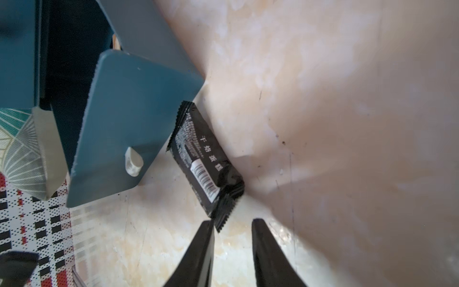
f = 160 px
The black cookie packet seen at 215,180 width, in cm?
3 centimetres.
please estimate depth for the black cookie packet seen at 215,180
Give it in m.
0.11 metres.
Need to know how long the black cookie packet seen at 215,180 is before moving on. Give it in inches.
3 inches.
